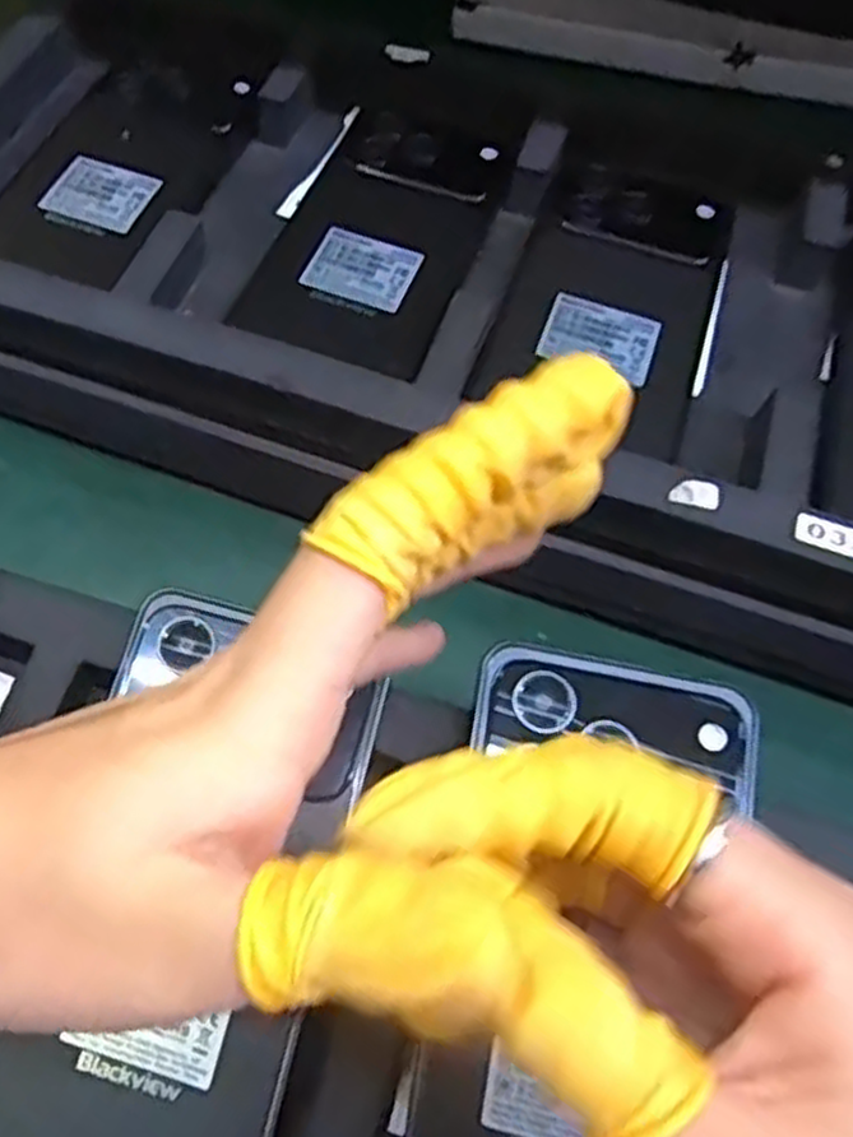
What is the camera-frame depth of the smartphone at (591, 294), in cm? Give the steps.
Edges: (706, 195), (623, 446)
Real size parallel to the image plane ~ 10.4 cm
Size in pixels = sqrt((706 - 623)**2 + (446 - 195)**2) = 264 px
Focal length ~ 920 px
Distance = focal length * real size / size in pixels = 920 * 10.4 / 264 = 36.2 cm
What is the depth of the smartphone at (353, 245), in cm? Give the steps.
Edges: (433, 120), (318, 352)
Real size parallel to the image plane ~ 10.6 cm
Size in pixels = sqrt((433 - 318)**2 + (352 - 120)**2) = 259 px
Distance = focal length * real size / size in pixels = 920 * 10.6 / 259 = 37.7 cm
